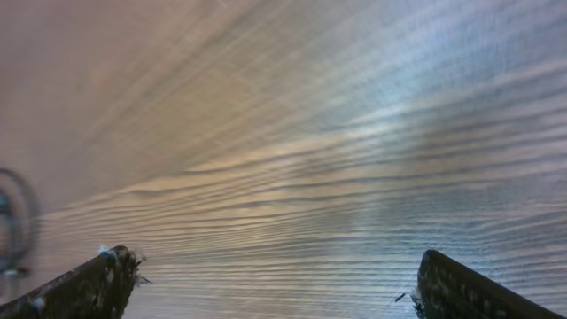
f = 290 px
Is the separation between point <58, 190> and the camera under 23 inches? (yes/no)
Yes.
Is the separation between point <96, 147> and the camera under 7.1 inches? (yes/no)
No.
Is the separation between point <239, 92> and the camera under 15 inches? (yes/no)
Yes.
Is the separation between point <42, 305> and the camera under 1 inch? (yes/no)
No.
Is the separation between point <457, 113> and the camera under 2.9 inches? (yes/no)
No.
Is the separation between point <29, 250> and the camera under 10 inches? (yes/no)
No.
